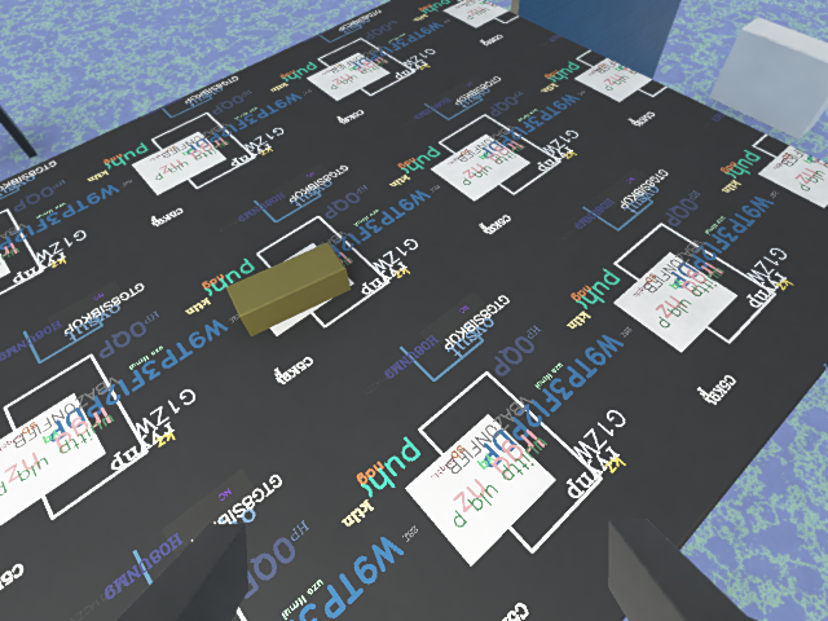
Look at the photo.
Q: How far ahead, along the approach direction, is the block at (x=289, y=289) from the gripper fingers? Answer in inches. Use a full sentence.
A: The forward distance from the fingertips along the approach axis to the block at (x=289, y=289) is 10.9in.
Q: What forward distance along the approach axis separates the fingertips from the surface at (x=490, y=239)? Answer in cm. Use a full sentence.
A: Only counting the approach direction, the surface at (x=490, y=239) is forward of the fingertip plane by 34.3cm.
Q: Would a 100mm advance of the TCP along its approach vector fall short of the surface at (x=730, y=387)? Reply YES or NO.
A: YES
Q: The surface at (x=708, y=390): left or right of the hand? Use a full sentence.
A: Horizontally, the surface at (x=708, y=390) is offset from the gripper to the right.
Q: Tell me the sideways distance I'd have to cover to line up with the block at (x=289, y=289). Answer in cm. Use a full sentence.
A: To be in line with the block at (x=289, y=289), the fingertips should slide 10.4cm to the left.
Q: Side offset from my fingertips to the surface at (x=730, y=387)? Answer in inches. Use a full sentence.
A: The TCP must translate sideways to align with the surface at (x=730, y=387), by 8.7in to the right.
